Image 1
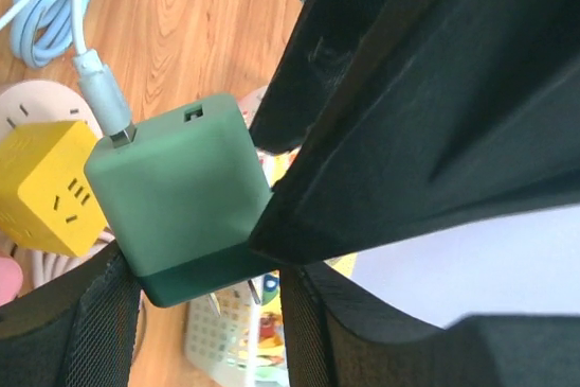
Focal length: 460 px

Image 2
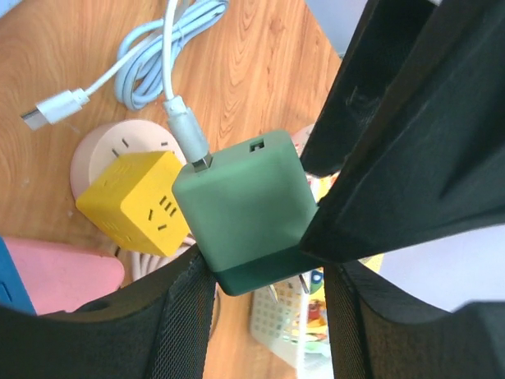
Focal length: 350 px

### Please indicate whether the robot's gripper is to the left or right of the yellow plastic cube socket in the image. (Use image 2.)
right

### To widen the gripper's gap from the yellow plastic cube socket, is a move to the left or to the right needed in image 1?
right

